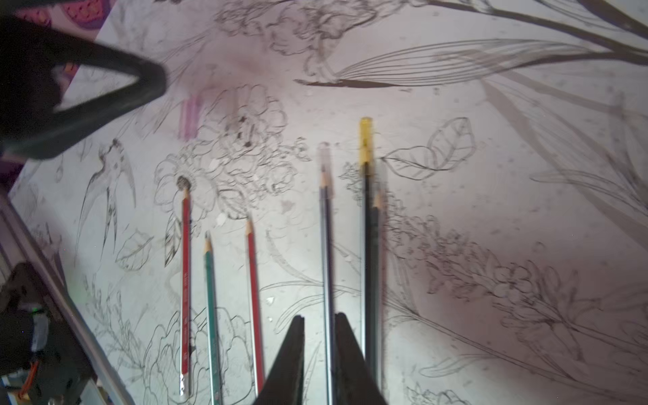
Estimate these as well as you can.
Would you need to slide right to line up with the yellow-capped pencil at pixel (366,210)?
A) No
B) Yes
B
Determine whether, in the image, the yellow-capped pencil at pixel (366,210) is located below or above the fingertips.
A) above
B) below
A
